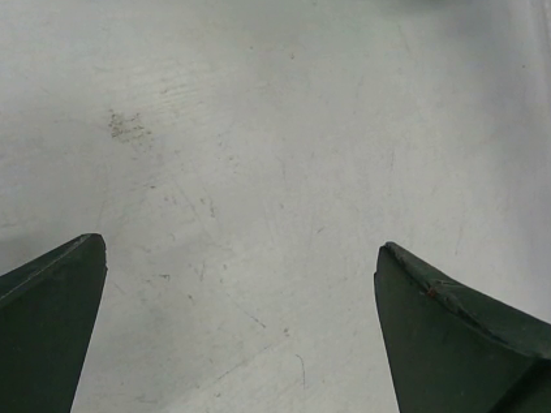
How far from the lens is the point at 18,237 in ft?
0.607

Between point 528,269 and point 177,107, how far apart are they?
1.238 ft

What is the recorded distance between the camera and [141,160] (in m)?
0.218

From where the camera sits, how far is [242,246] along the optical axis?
0.834 feet

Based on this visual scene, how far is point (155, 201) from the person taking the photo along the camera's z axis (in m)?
0.223

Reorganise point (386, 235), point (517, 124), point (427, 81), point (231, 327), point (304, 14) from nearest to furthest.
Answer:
point (231, 327), point (304, 14), point (386, 235), point (427, 81), point (517, 124)

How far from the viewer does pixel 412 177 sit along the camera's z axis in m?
0.351

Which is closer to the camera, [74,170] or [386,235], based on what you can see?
[74,170]

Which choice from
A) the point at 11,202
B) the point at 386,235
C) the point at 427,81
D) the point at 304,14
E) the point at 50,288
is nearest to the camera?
the point at 50,288

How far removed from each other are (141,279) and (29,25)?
0.110m

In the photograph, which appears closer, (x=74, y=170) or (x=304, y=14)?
(x=74, y=170)

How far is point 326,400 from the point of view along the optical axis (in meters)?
0.294

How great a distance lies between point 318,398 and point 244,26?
0.669 ft

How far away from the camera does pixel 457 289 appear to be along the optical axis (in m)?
0.106

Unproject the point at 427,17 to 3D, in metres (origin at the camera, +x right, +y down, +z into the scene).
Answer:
(0.109, -0.135, 0.366)

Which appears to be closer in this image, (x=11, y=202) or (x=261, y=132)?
(x=11, y=202)

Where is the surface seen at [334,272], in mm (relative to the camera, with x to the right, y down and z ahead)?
(34, 38, 298)

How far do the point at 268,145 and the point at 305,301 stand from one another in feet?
0.288

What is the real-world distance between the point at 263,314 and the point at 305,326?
0.032 meters

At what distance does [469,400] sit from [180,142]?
0.175 meters

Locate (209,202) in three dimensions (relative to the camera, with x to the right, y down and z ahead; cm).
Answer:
(-3.1, -0.2, 24.1)

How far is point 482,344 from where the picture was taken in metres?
0.080

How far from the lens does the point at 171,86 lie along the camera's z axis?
0.227 metres
